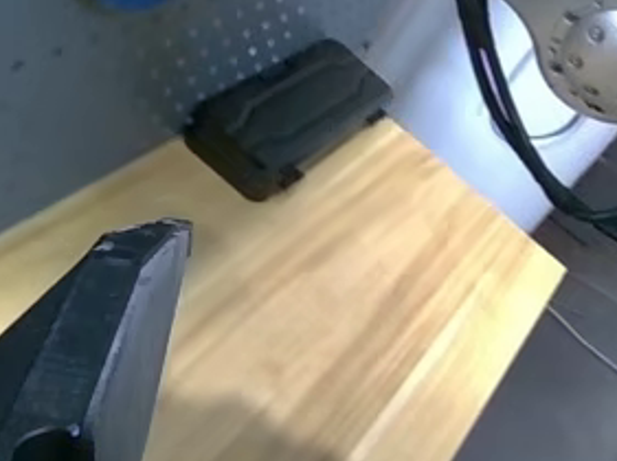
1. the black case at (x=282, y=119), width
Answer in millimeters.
78 millimeters
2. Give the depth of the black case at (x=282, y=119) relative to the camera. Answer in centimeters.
64.2 centimeters
